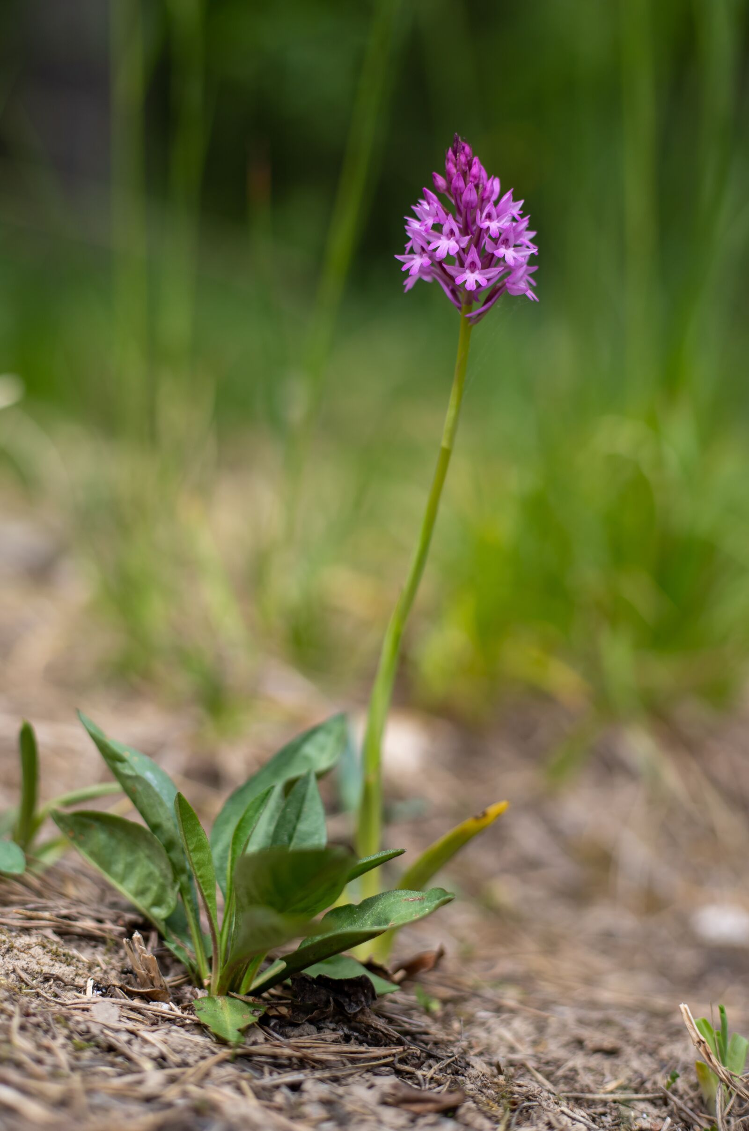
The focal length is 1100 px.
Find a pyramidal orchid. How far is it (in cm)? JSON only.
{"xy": [476, 282], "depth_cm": 25.2}
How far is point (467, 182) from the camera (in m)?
0.254
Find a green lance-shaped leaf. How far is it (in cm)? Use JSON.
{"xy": [357, 926], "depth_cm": 25.5}
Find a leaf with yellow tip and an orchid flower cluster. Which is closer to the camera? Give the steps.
Leaf with yellow tip: pixel (435, 865), depth ≈ 30.5 cm
Orchid flower cluster: pixel (470, 238), depth ≈ 25.4 cm
Comparison: 25.4 < 30.5
Answer: orchid flower cluster
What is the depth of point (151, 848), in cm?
27.8
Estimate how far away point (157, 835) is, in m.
0.278
